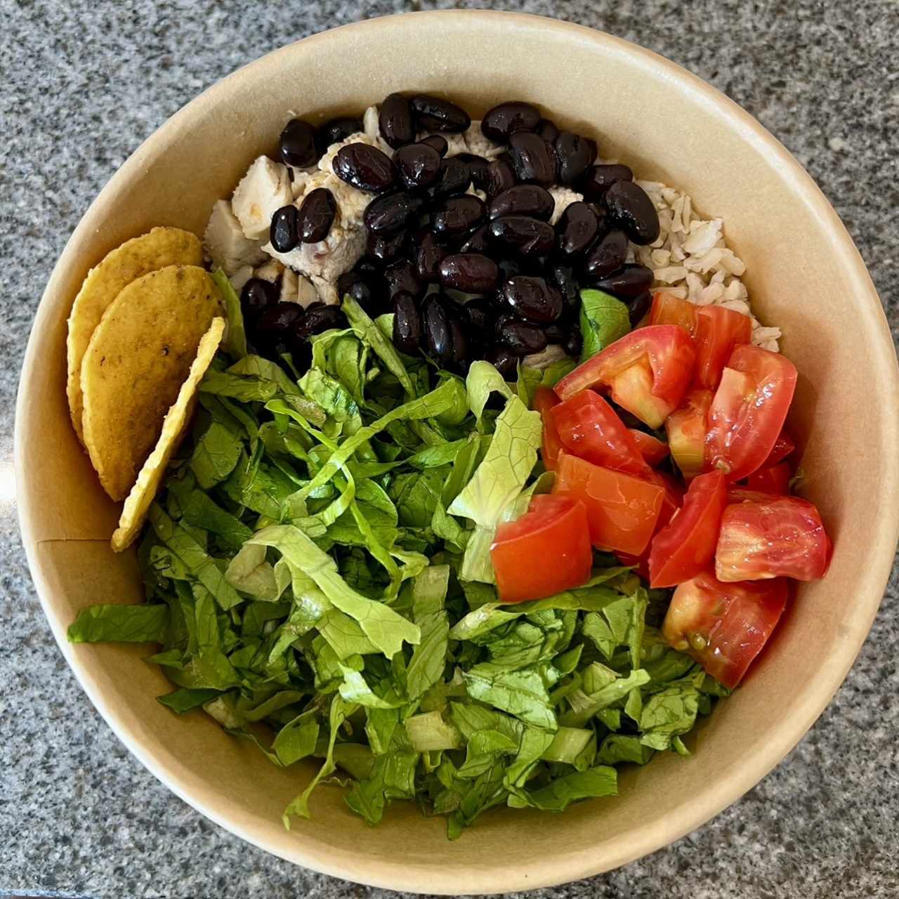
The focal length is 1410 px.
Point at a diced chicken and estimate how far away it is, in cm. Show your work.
Location: (260, 196)
Edges: (246, 236), (273, 161)
Span in the image = sqrt((273 - 246)**2 + (236 - 161)**2) = 80 px
Real span ~ 1.6 cm
Distance = focal length * real span / span in the image = 1410 * 1.6 / 80 = 28.2 cm
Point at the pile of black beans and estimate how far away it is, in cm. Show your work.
Location: (465, 234)
Edges: (270, 237), (655, 234)
Span in the image = sqrt((655 - 270)**2 + (237 - 234)**2) = 385 px
Real span ~ 7.6 cm
Distance = focal length * real span / span in the image = 1410 * 7.6 / 385 = 27.8 cm
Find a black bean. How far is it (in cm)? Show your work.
Location: (523, 234)
Edges: (490, 225), (554, 241)
Span in the image = sqrt((554 - 490)**2 + (241 - 225)**2) = 66 px
Real span ~ 1.3 cm
Distance = focal length * real span / span in the image = 1410 * 1.3 / 66 = 27.8 cm
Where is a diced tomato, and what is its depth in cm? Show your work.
Location: (749, 411)
Edges: (727, 477), (769, 350)
Span in the image = sqrt((769 - 727)**2 + (477 - 350)**2) = 134 px
Real span ~ 2.5 cm
Distance = focal length * real span / span in the image = 1410 * 2.5 / 134 = 26.3 cm
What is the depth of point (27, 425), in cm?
26.1
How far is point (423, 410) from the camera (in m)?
0.275
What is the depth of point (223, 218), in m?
0.290
